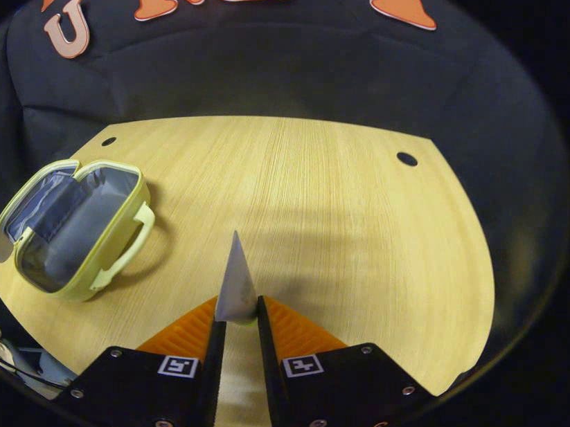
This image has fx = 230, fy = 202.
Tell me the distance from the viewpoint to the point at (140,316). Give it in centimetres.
Approx. 22.4cm.
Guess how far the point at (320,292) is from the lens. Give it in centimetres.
Approx. 27.5cm.
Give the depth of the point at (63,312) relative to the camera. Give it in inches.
Approx. 7.4in.
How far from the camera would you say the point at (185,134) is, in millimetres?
Approx. 515mm.
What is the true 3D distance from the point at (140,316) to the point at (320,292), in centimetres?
Approx. 24.4cm.
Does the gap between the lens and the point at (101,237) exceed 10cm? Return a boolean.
True
